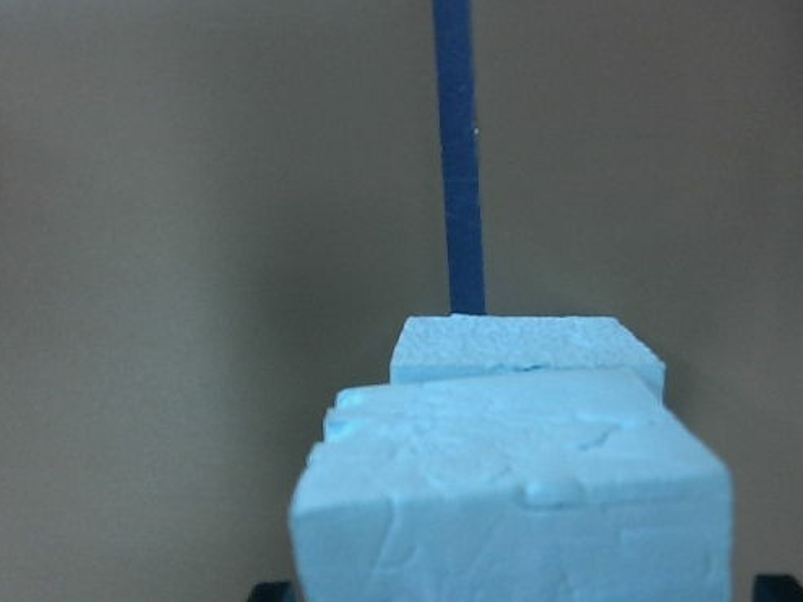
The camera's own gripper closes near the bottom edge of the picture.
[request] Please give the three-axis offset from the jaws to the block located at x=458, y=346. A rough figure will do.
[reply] The move is 13 mm to the left, 50 mm up and 23 mm forward.
